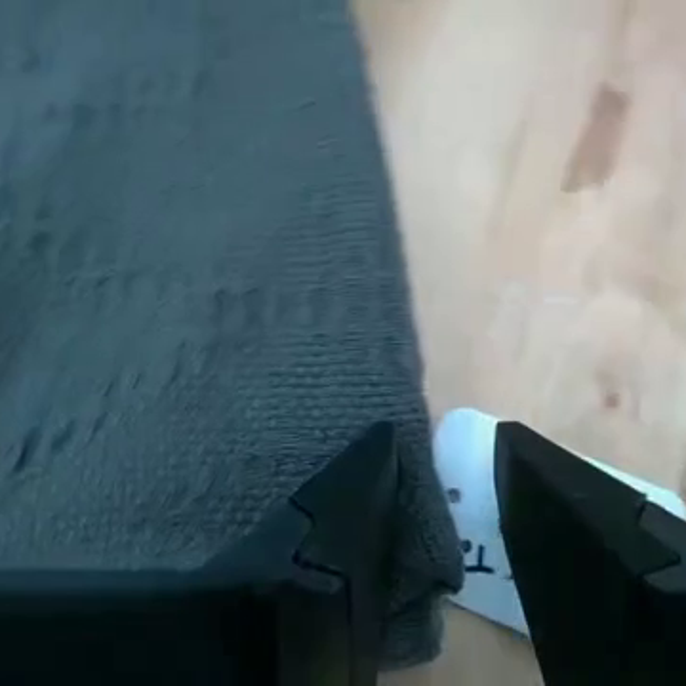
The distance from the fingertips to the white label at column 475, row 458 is 12 millimeters.
